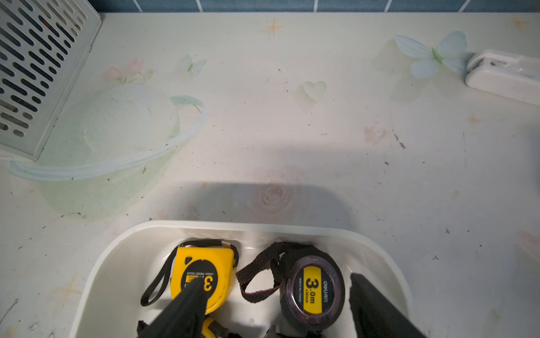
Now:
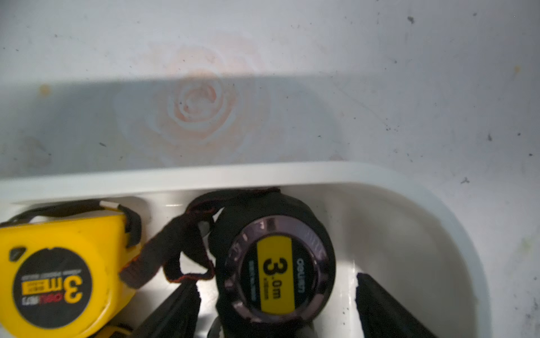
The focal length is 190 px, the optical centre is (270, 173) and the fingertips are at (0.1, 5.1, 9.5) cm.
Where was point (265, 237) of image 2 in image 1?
[308, 265]
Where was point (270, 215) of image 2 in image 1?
[310, 254]
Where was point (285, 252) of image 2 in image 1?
[317, 276]
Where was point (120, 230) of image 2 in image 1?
[232, 256]
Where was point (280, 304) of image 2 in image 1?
[313, 307]
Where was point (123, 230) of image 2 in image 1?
[233, 257]
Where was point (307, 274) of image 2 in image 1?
[329, 291]
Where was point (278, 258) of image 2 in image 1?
[314, 279]
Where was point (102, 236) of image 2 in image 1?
[225, 257]
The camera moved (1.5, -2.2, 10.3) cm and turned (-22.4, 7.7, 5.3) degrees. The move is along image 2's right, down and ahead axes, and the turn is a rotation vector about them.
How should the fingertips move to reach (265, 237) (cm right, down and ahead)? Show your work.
In image 1: (308, 265)
Lens distortion: small, but non-square pixels can throw off triangulation
Depth ≈ 8.1 cm
Right of the camera ≈ -0.2 cm
Down from the camera ≈ 2.5 cm
From the fingertips = (right, down, depth) − fingertips = (-0.2, 2.5, 8.1) − (0.1, 5.1, 9.5) = (-0.3, -2.6, -1.4) cm
If I closed now, would that point be between the fingertips? no
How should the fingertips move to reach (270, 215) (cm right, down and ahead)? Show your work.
In image 1: (310, 254)
Lens distortion: small, but non-square pixels can throw off triangulation
Depth ≈ 8.1 cm
Right of the camera = (x − centre x) × depth / focal length = (270 − 270) × 8.1 / 190 = 0.0 cm
Down from the camera = (y − centre y) × depth / focal length = (215 − 173) × 8.1 / 190 = 1.8 cm
From the fingertips = (right, down, depth) − fingertips = (0.0, 1.8, 8.1) − (0.1, 5.1, 9.5) = (-0.1, -3.3, -1.4) cm
If I closed now, would that point be between the fingertips? no
